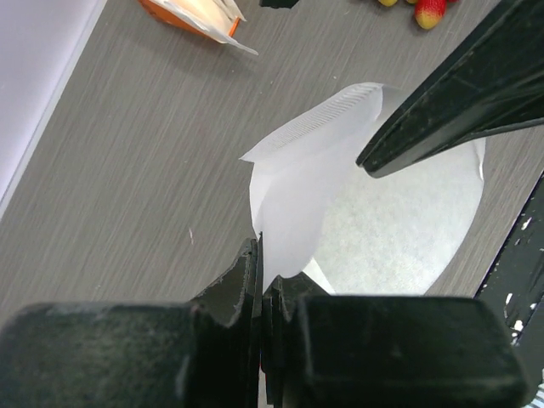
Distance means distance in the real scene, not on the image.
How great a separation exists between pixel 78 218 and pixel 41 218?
75 mm

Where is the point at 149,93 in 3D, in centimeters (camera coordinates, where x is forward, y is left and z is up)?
(52.8, 19.7, 17.9)

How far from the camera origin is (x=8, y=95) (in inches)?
20.54

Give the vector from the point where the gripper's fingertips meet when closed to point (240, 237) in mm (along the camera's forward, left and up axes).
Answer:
(334, 44, -28)

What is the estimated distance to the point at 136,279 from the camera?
512 mm

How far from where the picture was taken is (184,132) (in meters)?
0.511

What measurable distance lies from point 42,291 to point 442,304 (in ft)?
2.175

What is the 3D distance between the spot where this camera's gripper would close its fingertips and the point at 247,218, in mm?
334

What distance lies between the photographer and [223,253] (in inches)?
19.14

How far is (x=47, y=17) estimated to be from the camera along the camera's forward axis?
1.708 ft

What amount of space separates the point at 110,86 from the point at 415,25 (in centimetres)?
47.4

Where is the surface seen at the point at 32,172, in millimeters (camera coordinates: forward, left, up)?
(565, 411, 56)

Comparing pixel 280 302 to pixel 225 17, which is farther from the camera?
pixel 225 17

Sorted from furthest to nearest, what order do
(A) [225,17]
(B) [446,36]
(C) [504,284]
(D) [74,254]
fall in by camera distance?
(D) [74,254], (A) [225,17], (B) [446,36], (C) [504,284]

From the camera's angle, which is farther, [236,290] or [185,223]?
[185,223]

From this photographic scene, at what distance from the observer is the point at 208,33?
1.420ft

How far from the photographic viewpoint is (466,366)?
31mm

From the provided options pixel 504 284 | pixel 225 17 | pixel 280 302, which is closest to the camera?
pixel 280 302

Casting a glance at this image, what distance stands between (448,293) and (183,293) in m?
0.365

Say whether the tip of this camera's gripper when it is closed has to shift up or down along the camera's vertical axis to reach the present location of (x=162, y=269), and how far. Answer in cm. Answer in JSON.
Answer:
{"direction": "down", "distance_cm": 7.9}

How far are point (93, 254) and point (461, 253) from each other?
21.23 inches

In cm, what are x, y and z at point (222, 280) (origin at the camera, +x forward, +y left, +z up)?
(9.5, 1.4, -2.1)

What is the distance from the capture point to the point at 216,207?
0.493m

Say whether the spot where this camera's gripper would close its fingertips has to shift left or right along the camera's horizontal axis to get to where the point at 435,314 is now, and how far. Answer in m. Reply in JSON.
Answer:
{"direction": "right", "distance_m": 0.020}

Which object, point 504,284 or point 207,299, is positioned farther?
point 504,284

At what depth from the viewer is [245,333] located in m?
0.043

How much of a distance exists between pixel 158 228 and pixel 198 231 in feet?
0.217
